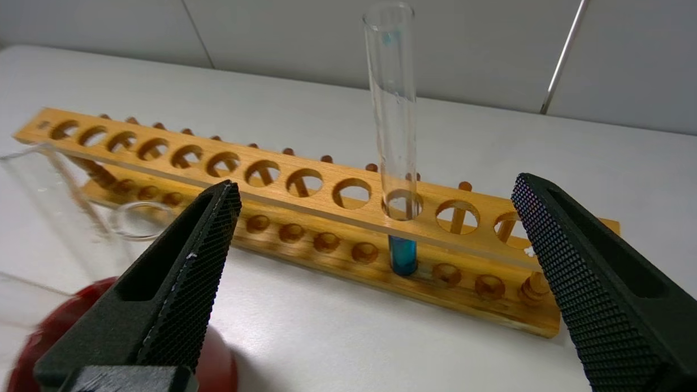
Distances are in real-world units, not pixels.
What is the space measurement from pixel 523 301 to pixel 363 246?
4.45 inches

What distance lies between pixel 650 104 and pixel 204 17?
1.495ft

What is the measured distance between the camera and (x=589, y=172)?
0.309 meters

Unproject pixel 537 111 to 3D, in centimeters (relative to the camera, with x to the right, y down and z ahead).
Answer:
(18.3, -8.2, 35.7)

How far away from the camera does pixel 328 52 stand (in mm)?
398

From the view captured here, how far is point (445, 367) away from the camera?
229mm

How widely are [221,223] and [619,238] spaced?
10.6 centimetres

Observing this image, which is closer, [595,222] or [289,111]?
[595,222]

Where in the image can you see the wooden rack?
[300,222]

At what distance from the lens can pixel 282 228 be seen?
290mm

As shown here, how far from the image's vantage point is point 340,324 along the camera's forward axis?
253 mm

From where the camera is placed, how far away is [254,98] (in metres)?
0.425

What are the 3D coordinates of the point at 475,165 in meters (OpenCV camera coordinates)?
(0.113, -0.027, 0.327)

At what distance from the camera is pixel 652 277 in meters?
0.081

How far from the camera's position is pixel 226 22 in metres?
0.418

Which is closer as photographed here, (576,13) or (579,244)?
(579,244)

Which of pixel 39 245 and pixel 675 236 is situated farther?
pixel 39 245

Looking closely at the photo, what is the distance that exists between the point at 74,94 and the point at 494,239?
1.783ft
